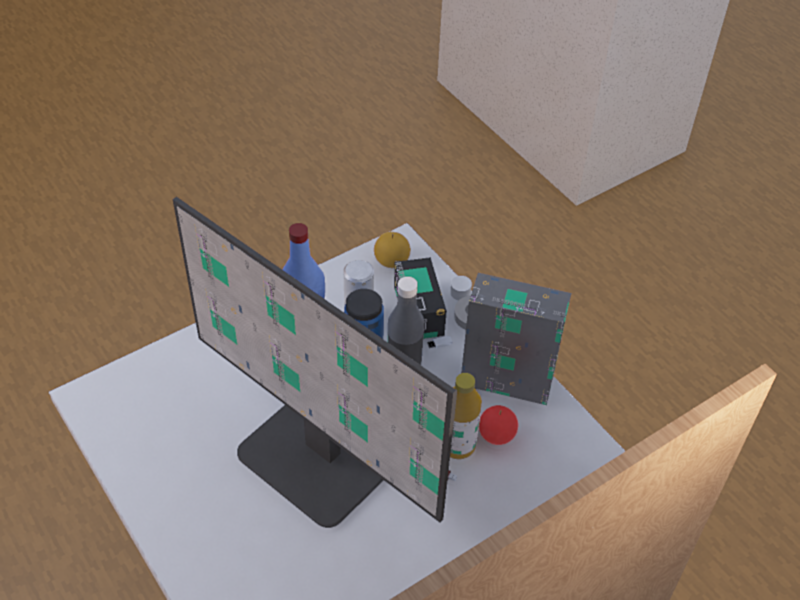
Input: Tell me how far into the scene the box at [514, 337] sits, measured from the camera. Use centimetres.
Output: The camera is 173 centimeters from the box at [514, 337].
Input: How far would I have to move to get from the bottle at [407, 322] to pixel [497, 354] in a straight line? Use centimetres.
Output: It's about 16 centimeters.
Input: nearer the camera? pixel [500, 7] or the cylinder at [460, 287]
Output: The cylinder at [460, 287] is nearer.
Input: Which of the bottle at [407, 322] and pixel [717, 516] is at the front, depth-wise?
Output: Looks like the bottle at [407, 322].
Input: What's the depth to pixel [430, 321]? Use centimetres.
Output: I'd say 190 centimeters.
